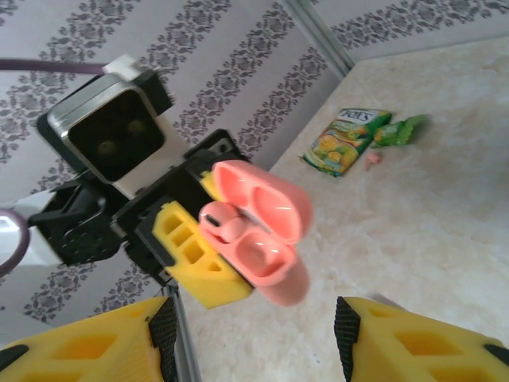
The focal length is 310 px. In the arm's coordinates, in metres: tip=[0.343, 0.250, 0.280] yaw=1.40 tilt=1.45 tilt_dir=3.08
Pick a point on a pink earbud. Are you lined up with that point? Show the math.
Pink earbud: pixel (221, 219)
Spot straight below the gripper: below the picture
Offset right in the picture ≈ -0.014 m
Offset up in the picture ≈ 0.049 m
Picture right, in the arm's axes = (cos(yaw), sin(yaw)) = (cos(1.40), sin(1.40)) = (0.170, 0.985)
Picture up, in the arm's axes = (-sin(yaw), cos(yaw)) = (-0.985, 0.170)
Move = offset right × picture right + offset up × picture up = -0.014 × (0.170, 0.985) + 0.049 × (-0.985, 0.170) = (-0.051, -0.005) m
Goal = tip + move = (0.343, 0.250) + (-0.051, -0.005) = (0.292, 0.245) m
Length of the move = √((-0.051)² + (-0.005)²) = 0.051 m
Lined up (within 0.02 m)? 0.051 ≥ 0.02, so no
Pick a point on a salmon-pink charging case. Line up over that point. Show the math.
Salmon-pink charging case: pixel (264, 255)
Spot straight below the gripper: below the picture
Offset right in the picture ≈ -0.005 m
Offset up in the picture ≈ 0.034 m
Picture right, in the arm's axes = (cos(yaw), sin(yaw)) = (cos(1.40), sin(1.40)) = (0.170, 0.985)
Picture up, in the arm's axes = (-sin(yaw), cos(yaw)) = (-0.985, 0.170)
Move = offset right × picture right + offset up × picture up = -0.005 × (0.170, 0.985) + 0.034 × (-0.985, 0.170) = (-0.034, 0.001) m
Goal = tip + move = (0.343, 0.250) + (-0.034, 0.001) = (0.309, 0.251) m
Length of the move = √((-0.034)² + 0.001²) = 0.034 m
Lined up to begin with (within 0.02 m)? 0.034 ≥ 0.02, so no
